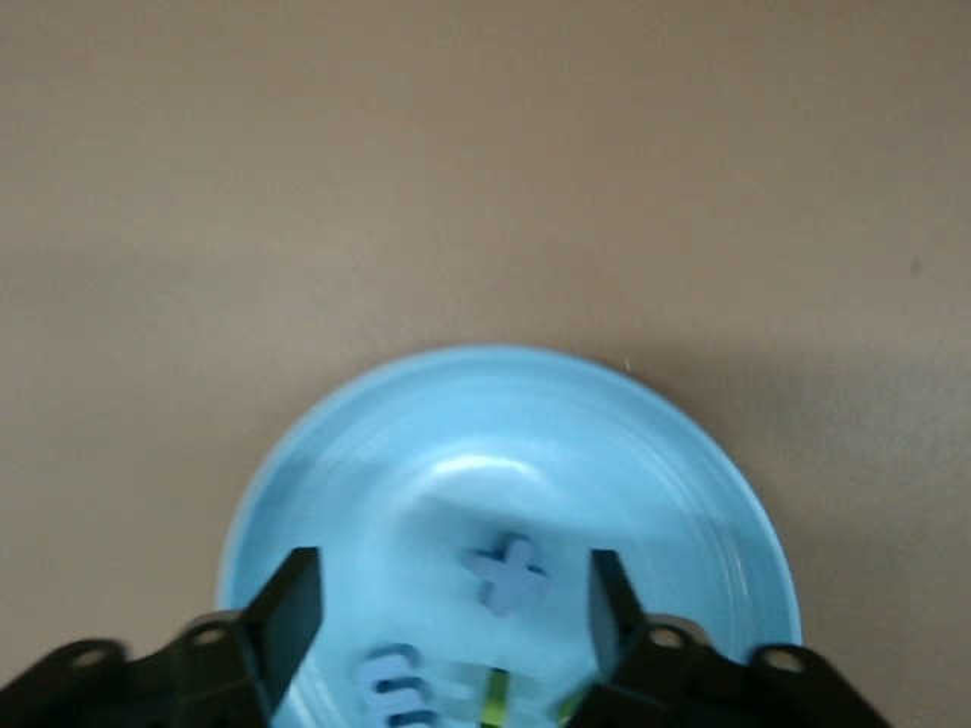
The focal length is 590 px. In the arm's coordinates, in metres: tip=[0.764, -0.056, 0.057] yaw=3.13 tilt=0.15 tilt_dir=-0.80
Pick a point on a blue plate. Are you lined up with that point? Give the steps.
Blue plate: at (452, 455)
Where the gripper would land: (479, 539)
Offset right in the picture ≈ -0.008 m
Offset up in the picture ≈ 0.032 m
Picture right, in the arm's axes = (cos(yaw), sin(yaw)) = (cos(3.13), sin(3.13)) = (-1.000, 0.012)
Picture up, in the arm's axes = (-sin(yaw), cos(yaw)) = (-0.012, -1.000)
Move = offset right · picture right + offset up · picture up = -0.008 · (-1.000, 0.012) + 0.032 · (-0.012, -1.000) = (0.008, -0.032) m
Target = tip + move = (0.764, -0.056) + (0.008, -0.032) = (0.772, -0.088) m
Distance to move = √(0.008² + (-0.032)²) = 0.033 m
Lined up (within 0.02 m)? 0.033 ≥ 0.02, so no
